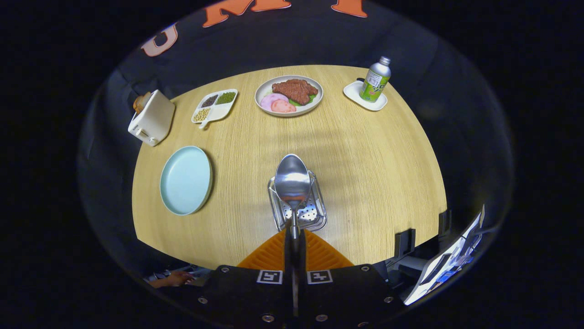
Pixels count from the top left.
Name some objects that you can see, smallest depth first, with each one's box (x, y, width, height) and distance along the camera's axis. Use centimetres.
- green bottle: [360, 56, 31, 46]; 27.3 cm
- light blue plate: [160, 146, 52, 70]; 33.3 cm
- cooked meat: [272, 79, 46, 26]; 37.7 cm
- white divided tray: [191, 89, 47, 40]; 40.2 cm
- oval white plate: [343, 81, 44, 30]; 40.4 cm
- oval white plate: [255, 75, 68, 42]; 41.4 cm

